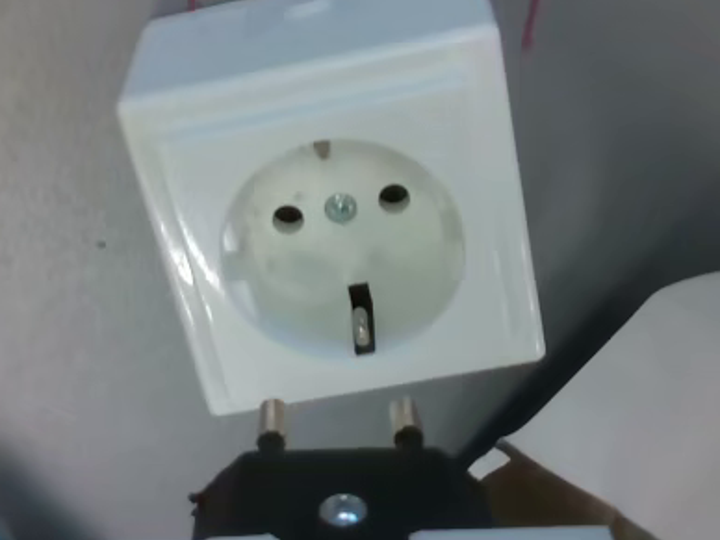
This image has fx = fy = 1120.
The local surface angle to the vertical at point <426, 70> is 75 deg.
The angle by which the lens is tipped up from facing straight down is 26 deg.
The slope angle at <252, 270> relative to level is 75 deg.
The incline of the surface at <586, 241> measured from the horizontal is 0 deg.
